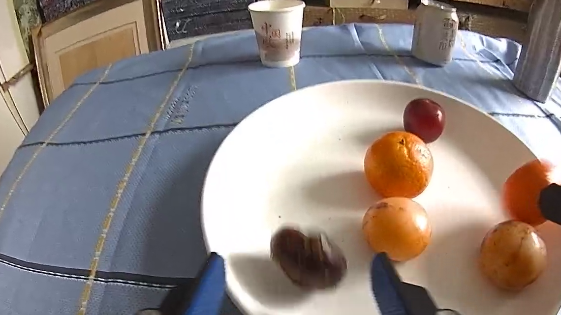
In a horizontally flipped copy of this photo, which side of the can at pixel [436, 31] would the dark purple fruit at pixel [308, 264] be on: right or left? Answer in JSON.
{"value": "right"}
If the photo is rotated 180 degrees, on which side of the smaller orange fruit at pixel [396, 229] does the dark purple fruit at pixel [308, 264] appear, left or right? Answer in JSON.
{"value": "right"}
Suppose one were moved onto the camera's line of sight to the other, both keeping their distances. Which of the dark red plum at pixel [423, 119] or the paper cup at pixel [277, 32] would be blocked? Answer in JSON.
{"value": "the paper cup"}
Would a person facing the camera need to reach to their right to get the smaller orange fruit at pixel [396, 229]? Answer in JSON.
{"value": "no"}
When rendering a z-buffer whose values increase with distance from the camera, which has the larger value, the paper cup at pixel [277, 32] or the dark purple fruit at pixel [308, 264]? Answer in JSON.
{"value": "the paper cup"}
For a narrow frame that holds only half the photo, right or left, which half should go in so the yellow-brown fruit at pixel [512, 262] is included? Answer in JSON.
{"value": "right"}
